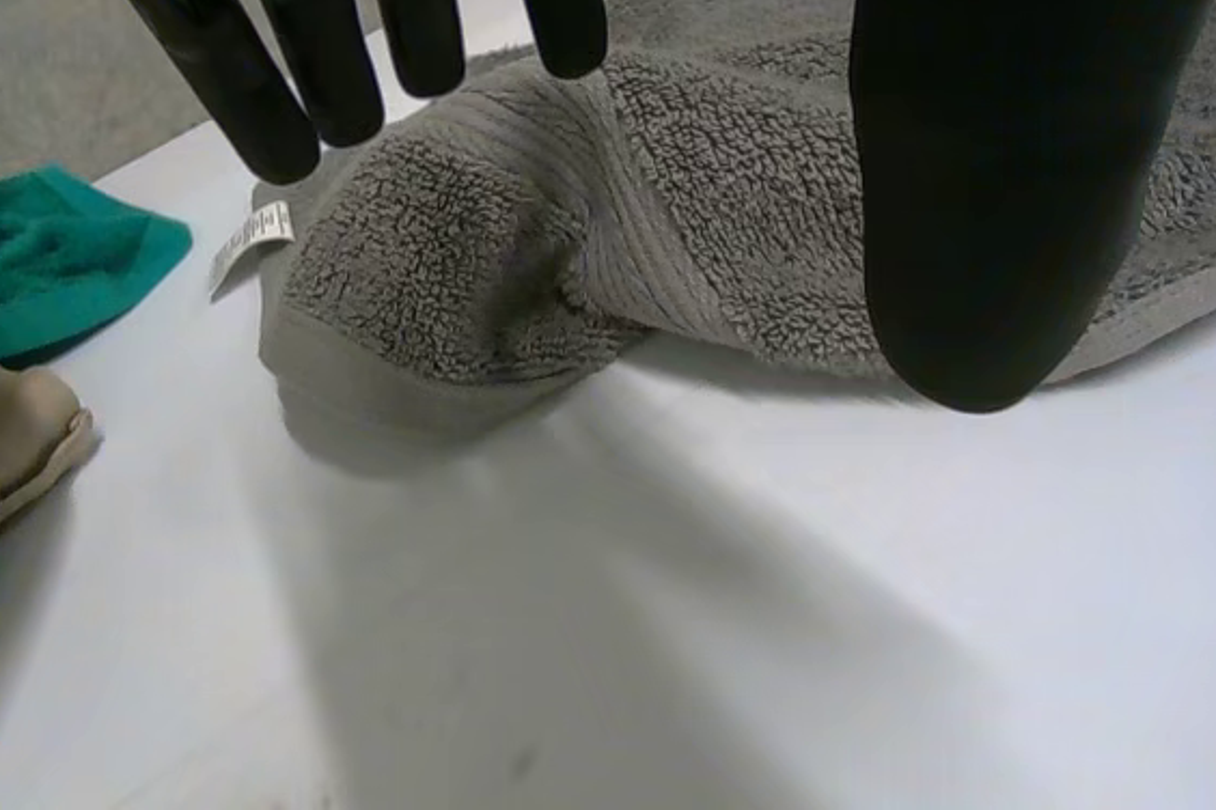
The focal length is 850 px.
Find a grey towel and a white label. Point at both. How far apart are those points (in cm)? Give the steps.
Grey towel: pixel (537, 222), depth ≈ 20.9 cm
White label: pixel (268, 227), depth ≈ 38.5 cm
Difference across the image ≈ 12.7 cm
Depth difference = 38.5 − 20.9 = 17.6 cm
Straight-line distance = √(difference across the image² + depth difference²) = √(12.7² + 17.6²) = 21.7 cm
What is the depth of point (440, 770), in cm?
15.2
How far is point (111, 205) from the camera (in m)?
0.482
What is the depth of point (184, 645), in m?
0.199
